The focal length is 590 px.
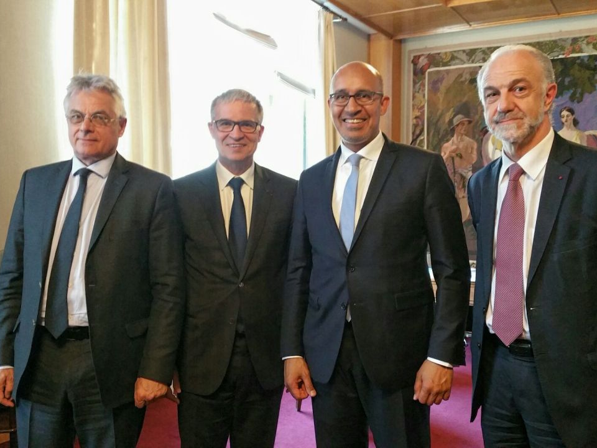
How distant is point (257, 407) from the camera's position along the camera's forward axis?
2.01 meters

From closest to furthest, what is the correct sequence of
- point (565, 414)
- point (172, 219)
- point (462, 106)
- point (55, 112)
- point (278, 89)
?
point (565, 414)
point (172, 219)
point (55, 112)
point (278, 89)
point (462, 106)

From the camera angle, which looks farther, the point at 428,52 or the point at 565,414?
the point at 428,52

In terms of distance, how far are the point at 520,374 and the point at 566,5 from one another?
5396 millimetres

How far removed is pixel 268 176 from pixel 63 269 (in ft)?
2.53

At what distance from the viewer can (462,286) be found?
1.81 meters

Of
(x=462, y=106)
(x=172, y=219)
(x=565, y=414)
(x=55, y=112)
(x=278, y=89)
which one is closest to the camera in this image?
(x=565, y=414)

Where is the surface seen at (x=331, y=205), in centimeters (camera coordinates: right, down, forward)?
(11, -6, 194)

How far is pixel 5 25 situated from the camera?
306 centimetres

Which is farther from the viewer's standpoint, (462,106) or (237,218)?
(462,106)

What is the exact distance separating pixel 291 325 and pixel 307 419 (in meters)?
2.03

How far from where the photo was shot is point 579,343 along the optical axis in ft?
5.31

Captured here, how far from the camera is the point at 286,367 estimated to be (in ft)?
6.47

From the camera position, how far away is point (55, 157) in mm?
3297

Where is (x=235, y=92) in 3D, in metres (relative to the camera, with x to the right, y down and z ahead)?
(-0.23, -0.47, 2.11)

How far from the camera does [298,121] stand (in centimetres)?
589

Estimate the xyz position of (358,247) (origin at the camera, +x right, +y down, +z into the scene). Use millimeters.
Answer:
(188, 75, 1847)

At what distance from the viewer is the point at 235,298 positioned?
6.50 feet

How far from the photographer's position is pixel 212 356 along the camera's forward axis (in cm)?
196

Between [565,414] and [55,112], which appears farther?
[55,112]

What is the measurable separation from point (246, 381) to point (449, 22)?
221 inches

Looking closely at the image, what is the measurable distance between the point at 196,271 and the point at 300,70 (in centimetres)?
402

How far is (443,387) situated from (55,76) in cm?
269
